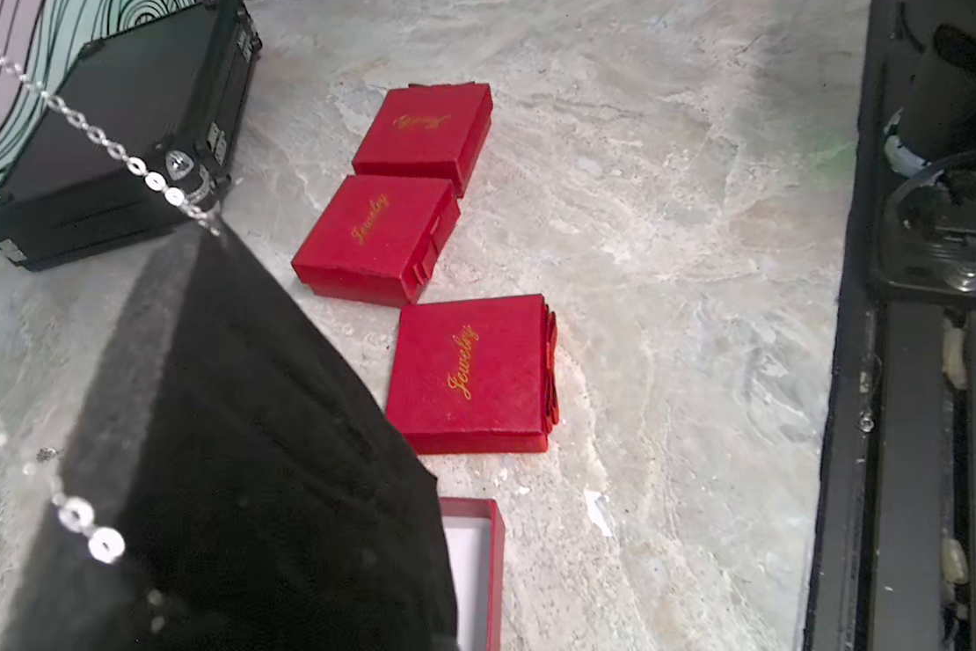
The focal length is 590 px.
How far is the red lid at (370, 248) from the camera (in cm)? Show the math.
Real span ≈ 8.5 cm
Edge pixels: (348, 297), (404, 177)
Span in the image = √((404 − 348)² + (297 − 177)²) = 132 px
Depth = focal length × real span / span in the image = 590 × 8.5 / 132 = 38.0 cm
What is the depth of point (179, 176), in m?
0.468
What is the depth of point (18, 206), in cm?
48.7
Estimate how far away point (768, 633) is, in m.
0.231
